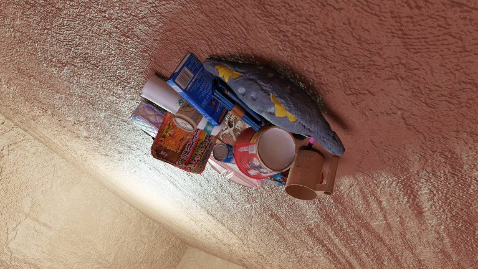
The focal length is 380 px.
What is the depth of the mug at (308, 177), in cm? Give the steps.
Endpoints: (313, 150), (300, 199)
True size ≈ 12.7 cm
Size in pixels = √((313 − 300)² + (199 − 150)²) = 51 px
Depth = focal length × true size / size in pixels = 380 × 12.7 / 51 = 94.6 cm
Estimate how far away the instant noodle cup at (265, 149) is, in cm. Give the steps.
Endpoints: (233, 150), (297, 150)
True size ≈ 15.4 cm
Size in pixels = 297 − 233 = 64 px
Depth = focal length × true size / size in pixels = 380 × 15.4 / 64 = 91.4 cm
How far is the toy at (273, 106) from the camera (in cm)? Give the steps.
Endpoints: (208, 57), (344, 152)
True size ≈ 33.5 cm
Size in pixels = √((344 − 208)² + (152 − 57)²) = 166 px
Depth = focal length × true size / size in pixels = 380 × 33.5 / 166 = 76.7 cm
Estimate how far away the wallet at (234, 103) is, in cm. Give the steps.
Endpoints: (212, 82), (260, 128)
True size ≈ 14.8 cm
Size in pixels = √((260 − 212)² + (128 − 82)²) = 66 px
Depth = focal length × true size / size in pixels = 380 × 14.8 / 66 = 85.2 cm
